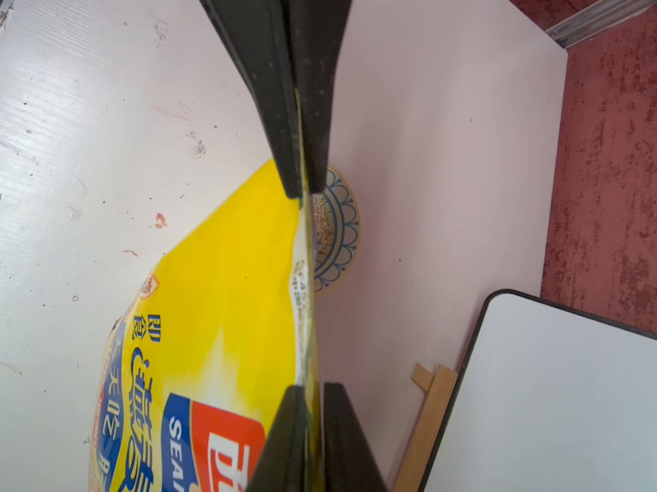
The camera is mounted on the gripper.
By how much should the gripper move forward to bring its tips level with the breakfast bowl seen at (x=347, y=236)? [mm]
217 mm
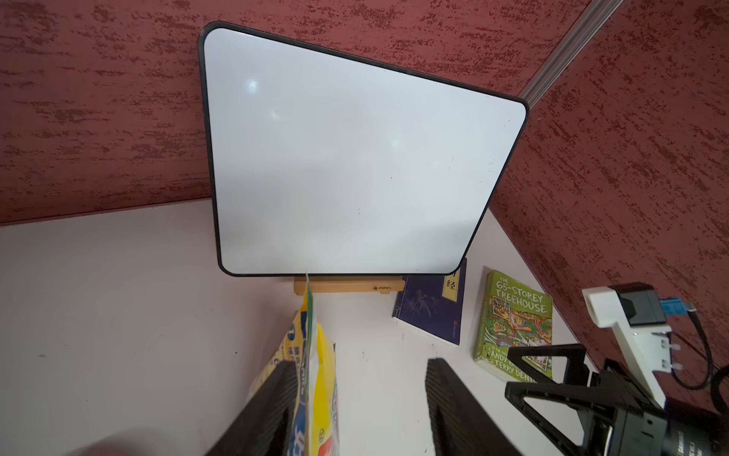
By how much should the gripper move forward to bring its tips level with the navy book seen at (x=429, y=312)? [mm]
306 mm
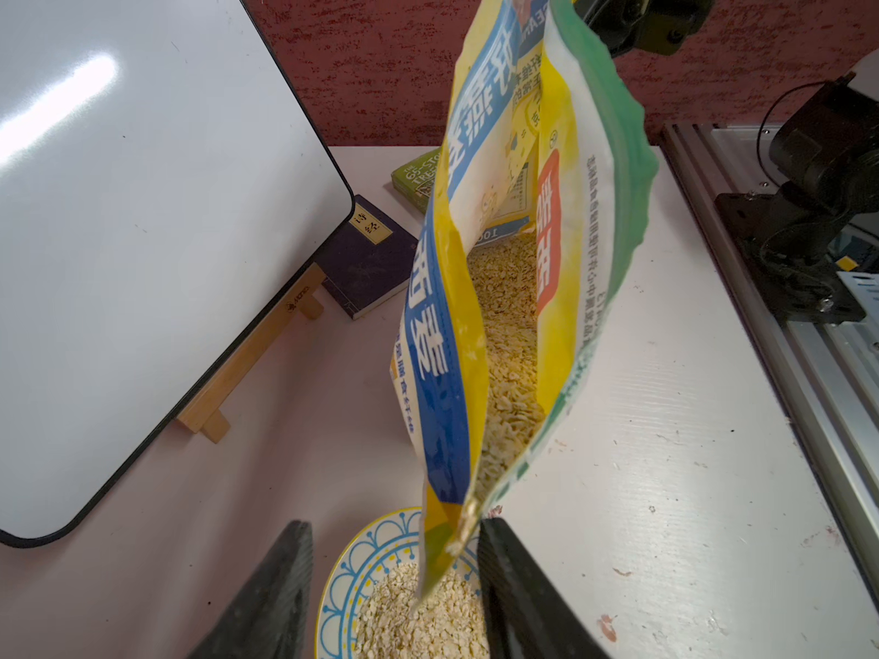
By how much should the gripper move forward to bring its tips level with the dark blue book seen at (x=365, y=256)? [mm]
402 mm
